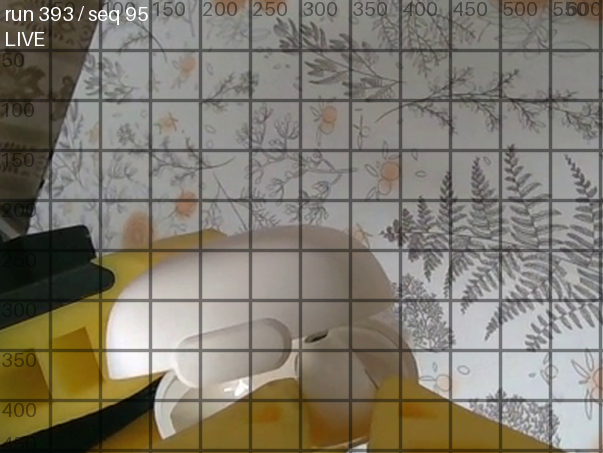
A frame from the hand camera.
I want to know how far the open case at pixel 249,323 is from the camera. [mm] approximately 83 mm
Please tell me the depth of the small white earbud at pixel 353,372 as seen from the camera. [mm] approximately 88 mm
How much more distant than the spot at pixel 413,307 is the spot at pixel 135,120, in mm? approximately 147 mm
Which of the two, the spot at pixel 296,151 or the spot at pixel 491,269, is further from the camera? the spot at pixel 296,151
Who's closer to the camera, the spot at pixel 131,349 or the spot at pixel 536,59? the spot at pixel 131,349
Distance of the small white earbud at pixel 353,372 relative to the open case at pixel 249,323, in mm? approximately 18 mm
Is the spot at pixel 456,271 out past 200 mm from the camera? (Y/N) Y
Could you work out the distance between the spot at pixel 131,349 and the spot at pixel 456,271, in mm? approximately 261 mm
